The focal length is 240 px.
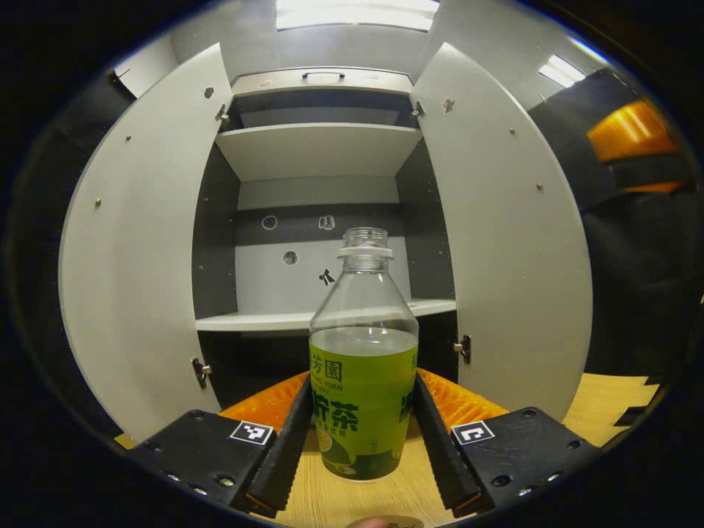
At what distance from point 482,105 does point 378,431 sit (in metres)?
0.42

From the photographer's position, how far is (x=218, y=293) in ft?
1.48

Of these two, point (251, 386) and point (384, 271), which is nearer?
point (384, 271)

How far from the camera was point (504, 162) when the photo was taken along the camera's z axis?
225 mm

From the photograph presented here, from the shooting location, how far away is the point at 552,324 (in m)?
0.17

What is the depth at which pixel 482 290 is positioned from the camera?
306mm

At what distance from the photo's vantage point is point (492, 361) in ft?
0.90

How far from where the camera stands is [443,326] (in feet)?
1.41

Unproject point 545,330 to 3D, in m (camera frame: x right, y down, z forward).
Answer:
(0.214, 0.083, 0.184)

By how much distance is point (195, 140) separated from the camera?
283 millimetres

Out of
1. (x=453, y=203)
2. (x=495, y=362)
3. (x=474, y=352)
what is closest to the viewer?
(x=495, y=362)

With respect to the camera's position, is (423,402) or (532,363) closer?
(423,402)

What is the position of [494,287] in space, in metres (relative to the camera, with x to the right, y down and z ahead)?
(0.196, 0.037, 0.279)

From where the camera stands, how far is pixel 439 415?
7.6cm

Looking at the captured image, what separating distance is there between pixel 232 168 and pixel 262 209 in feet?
0.53

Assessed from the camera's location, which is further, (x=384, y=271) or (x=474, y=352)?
(x=474, y=352)

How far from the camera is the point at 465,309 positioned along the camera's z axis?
1.155ft

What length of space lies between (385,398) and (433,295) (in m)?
0.44

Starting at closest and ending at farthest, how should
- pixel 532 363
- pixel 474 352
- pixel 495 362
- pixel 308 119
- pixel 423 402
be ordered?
pixel 423 402
pixel 532 363
pixel 495 362
pixel 474 352
pixel 308 119

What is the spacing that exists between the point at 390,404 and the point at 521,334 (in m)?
0.23

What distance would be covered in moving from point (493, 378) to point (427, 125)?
549mm

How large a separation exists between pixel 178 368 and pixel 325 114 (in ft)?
2.38

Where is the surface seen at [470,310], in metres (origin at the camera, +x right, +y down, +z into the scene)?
(0.191, 0.086, 0.339)
